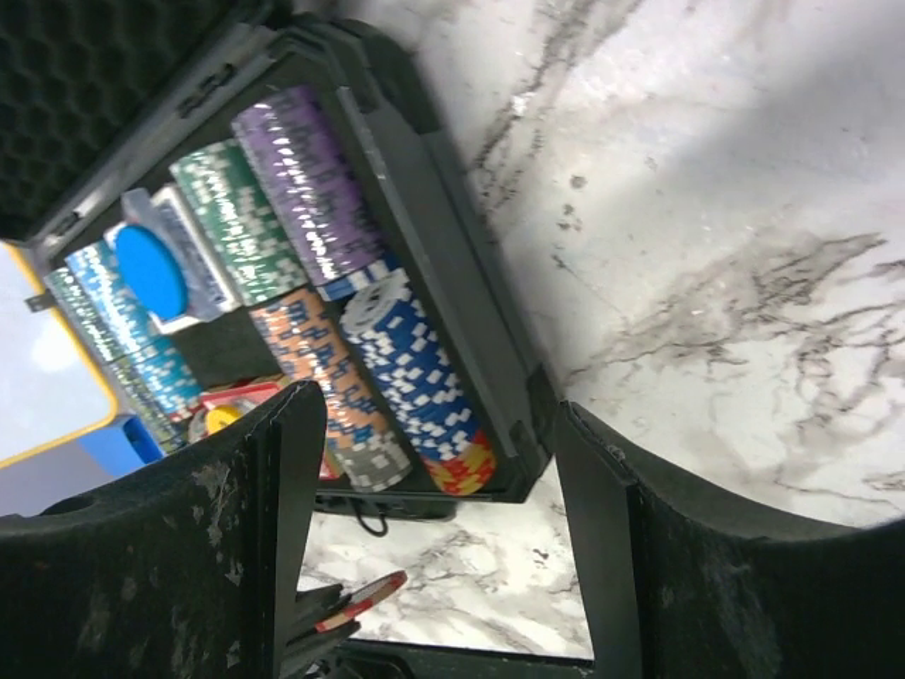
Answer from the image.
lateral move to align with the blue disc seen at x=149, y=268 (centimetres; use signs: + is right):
-14.6
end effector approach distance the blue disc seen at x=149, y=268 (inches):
4.9
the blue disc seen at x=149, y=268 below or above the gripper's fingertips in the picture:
above
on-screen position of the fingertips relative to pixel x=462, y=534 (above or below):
above
